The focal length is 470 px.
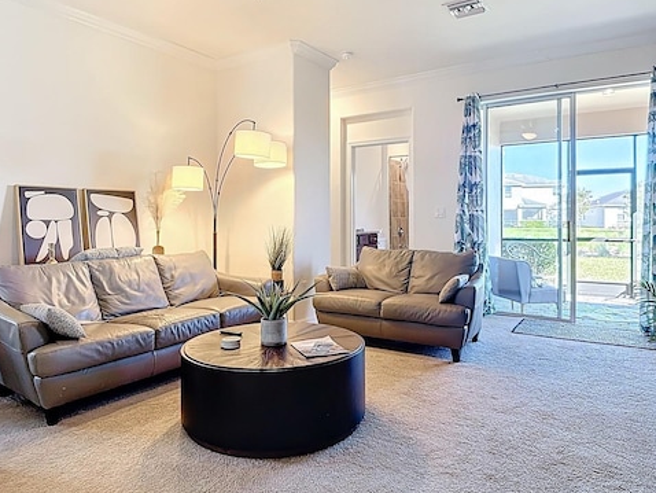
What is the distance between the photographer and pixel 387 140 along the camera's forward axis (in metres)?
6.75

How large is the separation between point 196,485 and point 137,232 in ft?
10.00

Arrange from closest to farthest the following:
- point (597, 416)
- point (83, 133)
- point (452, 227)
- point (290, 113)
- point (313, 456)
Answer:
point (313, 456)
point (597, 416)
point (83, 133)
point (290, 113)
point (452, 227)

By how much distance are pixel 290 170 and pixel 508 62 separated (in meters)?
2.87

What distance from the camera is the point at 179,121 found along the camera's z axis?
5129 mm

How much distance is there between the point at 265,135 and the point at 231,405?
2769 millimetres

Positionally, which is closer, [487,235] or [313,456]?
[313,456]

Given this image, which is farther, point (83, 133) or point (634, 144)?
point (634, 144)

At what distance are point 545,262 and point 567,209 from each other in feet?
2.19

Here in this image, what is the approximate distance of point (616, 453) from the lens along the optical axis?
2.51 m

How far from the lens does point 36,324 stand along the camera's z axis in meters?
2.86

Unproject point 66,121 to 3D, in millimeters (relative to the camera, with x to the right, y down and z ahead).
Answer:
(-2295, -1102, 4102)

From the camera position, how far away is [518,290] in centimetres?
566

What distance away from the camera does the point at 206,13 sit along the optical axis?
13.4ft

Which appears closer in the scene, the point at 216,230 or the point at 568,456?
the point at 568,456

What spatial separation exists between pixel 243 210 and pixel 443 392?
10.1 ft

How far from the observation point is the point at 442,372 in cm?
375

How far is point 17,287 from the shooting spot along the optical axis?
130 inches

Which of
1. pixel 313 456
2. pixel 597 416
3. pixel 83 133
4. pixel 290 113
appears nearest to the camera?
pixel 313 456

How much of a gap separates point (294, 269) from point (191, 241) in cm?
122

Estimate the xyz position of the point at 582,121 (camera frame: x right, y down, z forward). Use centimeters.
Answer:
(383, -189, 700)

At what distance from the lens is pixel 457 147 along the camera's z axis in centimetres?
585

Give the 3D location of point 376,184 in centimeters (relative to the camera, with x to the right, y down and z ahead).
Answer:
(87, -111, 836)
